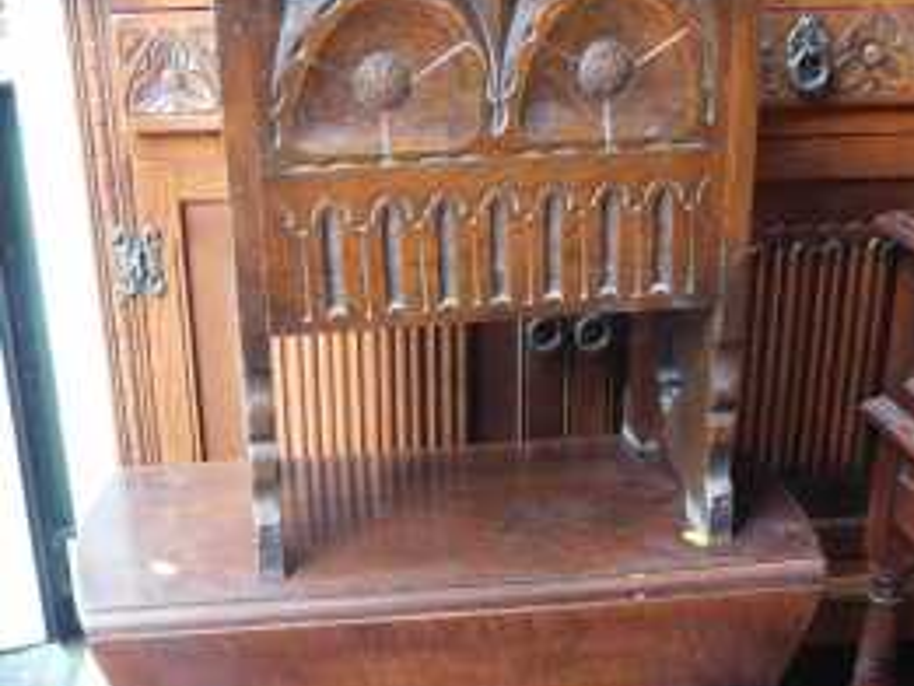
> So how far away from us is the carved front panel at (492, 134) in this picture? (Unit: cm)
About 200.3 centimeters
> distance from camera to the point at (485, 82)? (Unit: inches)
About 78.1 inches
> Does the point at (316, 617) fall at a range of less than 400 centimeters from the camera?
Yes
